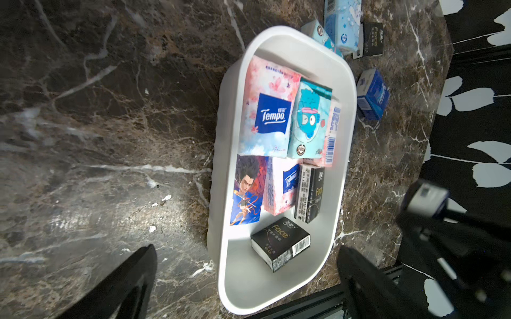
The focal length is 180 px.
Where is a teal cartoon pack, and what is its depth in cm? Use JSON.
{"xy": [311, 111], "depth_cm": 17.3}
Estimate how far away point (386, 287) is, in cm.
6.6
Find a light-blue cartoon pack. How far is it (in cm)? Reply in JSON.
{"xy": [343, 11], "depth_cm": 23.3}
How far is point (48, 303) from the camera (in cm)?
13.9
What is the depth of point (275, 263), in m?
0.199
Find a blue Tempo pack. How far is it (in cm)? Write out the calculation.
Position in the image: (373, 94)
Endpoints: (372, 69), (374, 119)
Apparent span = √((374 − 372)² + (119 − 69)²) = 50 px
True span ≈ 8.4 cm
Distance = focal length × true span / apparent span = 180 × 8.4 / 50 = 30.2 cm
